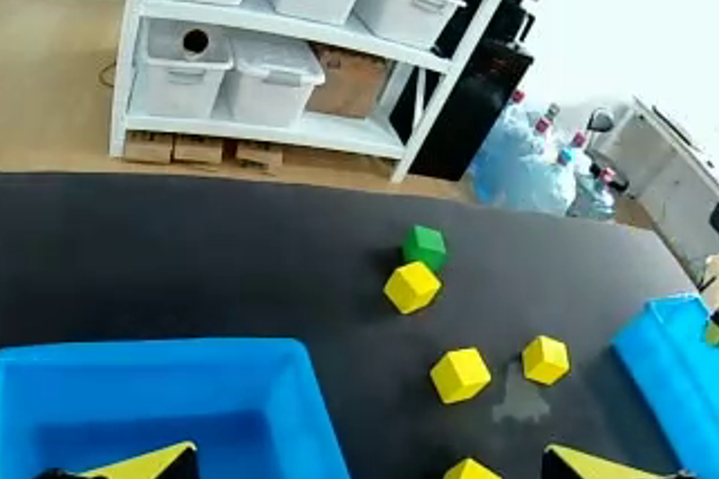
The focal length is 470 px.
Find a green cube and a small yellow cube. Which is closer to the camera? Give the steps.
Green cube: pixel (424, 247), depth ≈ 43.0 cm
Small yellow cube: pixel (460, 377), depth ≈ 34.1 cm
Comparison: 34.1 < 43.0
Closer: small yellow cube
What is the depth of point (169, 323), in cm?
30.6
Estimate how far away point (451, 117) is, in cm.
177.8
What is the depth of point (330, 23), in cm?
131.7
